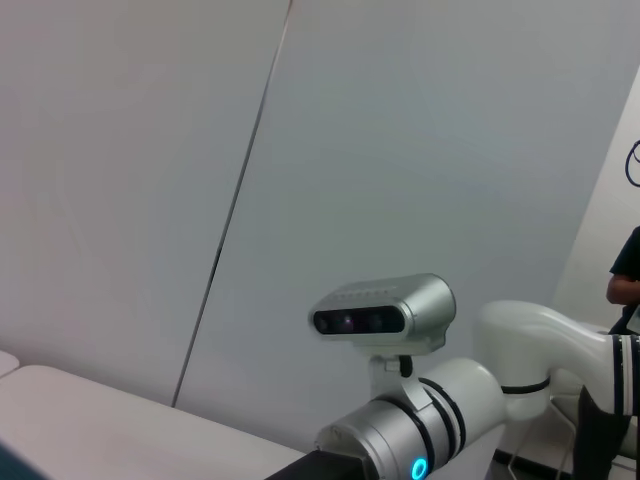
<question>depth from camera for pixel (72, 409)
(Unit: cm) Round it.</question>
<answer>66 centimetres</answer>
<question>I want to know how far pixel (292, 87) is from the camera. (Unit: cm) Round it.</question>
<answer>70 centimetres</answer>
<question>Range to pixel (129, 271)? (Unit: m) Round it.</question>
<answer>0.74 metres</answer>
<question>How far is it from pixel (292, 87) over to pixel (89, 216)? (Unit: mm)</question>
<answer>288 millimetres</answer>
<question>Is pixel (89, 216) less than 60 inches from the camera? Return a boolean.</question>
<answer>true</answer>
